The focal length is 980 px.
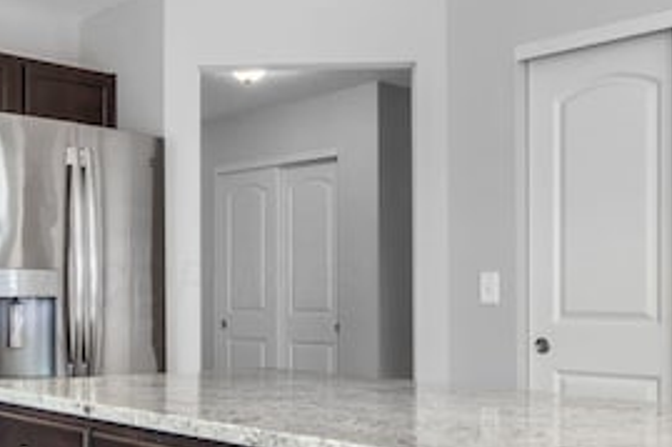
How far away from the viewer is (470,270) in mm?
4067

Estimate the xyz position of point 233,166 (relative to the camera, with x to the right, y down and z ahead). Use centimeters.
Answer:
(-70, -38, 658)

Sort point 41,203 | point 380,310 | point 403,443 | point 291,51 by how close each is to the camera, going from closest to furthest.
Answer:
point 403,443 < point 41,203 < point 291,51 < point 380,310

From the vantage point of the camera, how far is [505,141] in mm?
3980

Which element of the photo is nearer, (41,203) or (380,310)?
(41,203)

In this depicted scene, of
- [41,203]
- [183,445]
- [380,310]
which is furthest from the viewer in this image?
[380,310]

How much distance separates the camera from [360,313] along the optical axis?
5728 millimetres

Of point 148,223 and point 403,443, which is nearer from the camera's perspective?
point 403,443

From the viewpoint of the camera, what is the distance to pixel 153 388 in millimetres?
2166

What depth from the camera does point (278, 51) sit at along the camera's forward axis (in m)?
4.17

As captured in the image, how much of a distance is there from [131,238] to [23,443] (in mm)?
1777

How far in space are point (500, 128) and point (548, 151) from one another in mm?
226

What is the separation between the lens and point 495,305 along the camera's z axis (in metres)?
3.98

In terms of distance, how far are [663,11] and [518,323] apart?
122 cm

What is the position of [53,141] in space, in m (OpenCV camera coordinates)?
(-1.05, -0.31, 3.56)

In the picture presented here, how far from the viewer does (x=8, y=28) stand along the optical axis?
4373 mm

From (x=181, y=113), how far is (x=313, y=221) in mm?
2054

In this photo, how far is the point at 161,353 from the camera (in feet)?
12.8

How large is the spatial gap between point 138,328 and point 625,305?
1.80m

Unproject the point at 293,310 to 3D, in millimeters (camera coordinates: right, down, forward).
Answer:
(-277, 556, 6201)

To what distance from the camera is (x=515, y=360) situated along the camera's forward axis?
390cm

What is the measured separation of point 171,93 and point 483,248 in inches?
56.6

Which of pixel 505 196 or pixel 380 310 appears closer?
pixel 505 196
